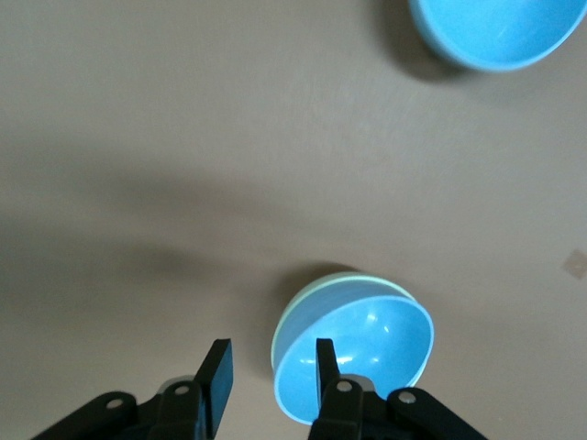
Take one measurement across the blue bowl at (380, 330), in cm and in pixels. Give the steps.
Real size ≈ 12.2 cm
Edges: (272, 365), (427, 313)
Size in the image = √((427 - 272)² + (365 - 313)²) = 163 px
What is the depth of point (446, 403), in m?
0.383
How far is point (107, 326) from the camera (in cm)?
32.1
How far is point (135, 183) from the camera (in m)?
0.294
